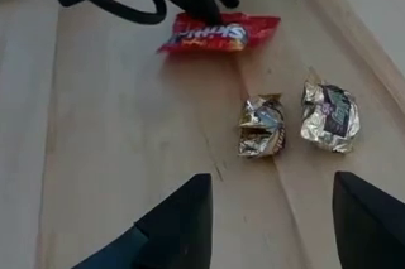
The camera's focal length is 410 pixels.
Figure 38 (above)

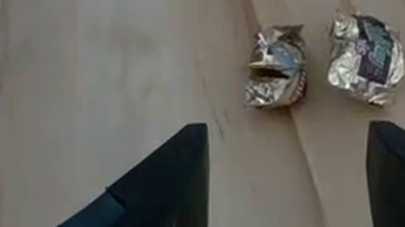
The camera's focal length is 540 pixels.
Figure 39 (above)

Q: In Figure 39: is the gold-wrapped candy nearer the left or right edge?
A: right
